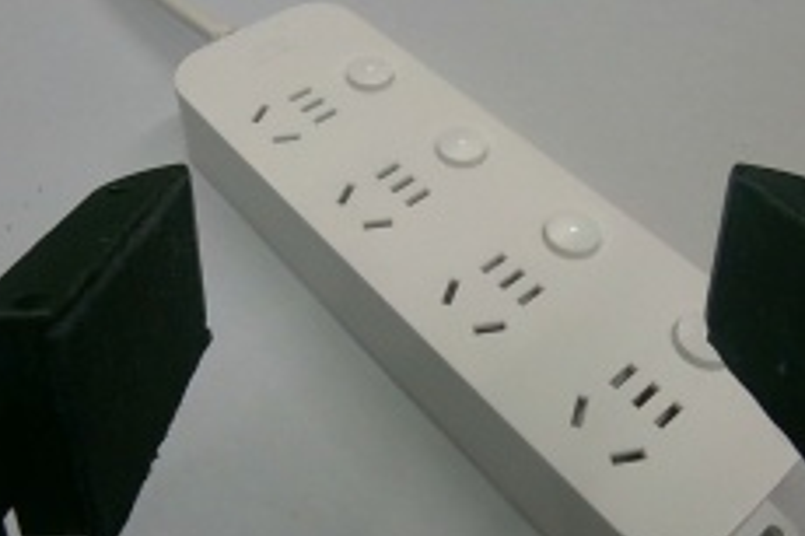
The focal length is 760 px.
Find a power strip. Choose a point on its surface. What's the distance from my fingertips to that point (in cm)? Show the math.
Where the fingertips would meet: pixel (474, 262), depth ≈ 11.2 cm
Power strip: pixel (523, 306), depth ≈ 18.7 cm
Ahead = object depth - fingertip depth = 18.7 - 11.2 = 7.5 cm
Right of the fingertips ≈ 1.9 cm
Down from the fingertips ≈ 1.2 cm
Straight-line distance = √(ahead² + right² + down²) = √(7.5² + 1.9² + 1.2²) = 7.8 cm
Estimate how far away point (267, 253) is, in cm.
23.5
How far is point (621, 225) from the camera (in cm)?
20.3
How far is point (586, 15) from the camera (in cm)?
31.8
